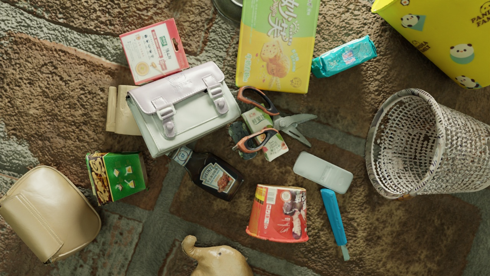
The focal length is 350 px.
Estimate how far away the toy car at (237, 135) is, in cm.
80.1
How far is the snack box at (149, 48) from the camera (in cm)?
77.9
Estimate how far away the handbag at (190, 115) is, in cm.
73.1
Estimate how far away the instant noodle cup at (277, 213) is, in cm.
76.8
